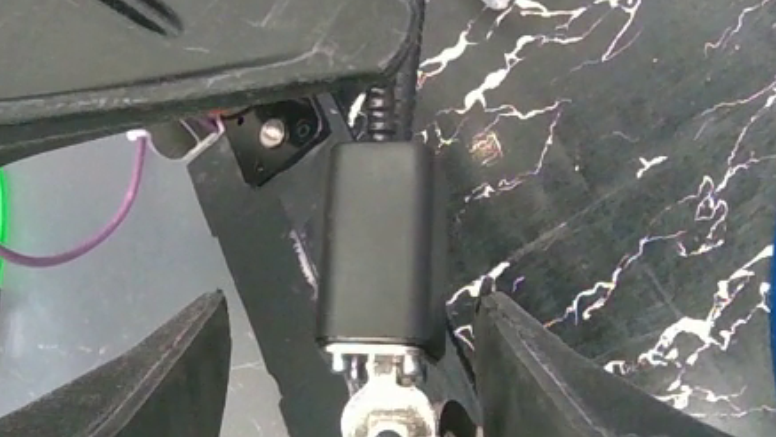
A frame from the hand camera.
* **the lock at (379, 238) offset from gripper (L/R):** Right 1.0 centimeters
